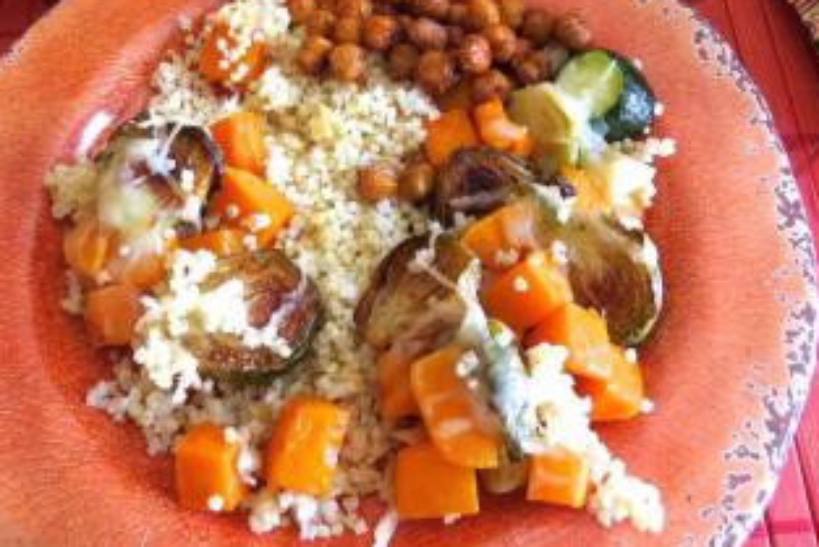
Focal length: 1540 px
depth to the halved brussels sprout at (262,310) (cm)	42.7
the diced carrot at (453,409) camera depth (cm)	40.3
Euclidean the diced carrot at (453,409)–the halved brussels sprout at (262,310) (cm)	6.2
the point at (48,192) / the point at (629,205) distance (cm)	17.4
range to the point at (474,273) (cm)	42.6
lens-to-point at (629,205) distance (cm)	45.7
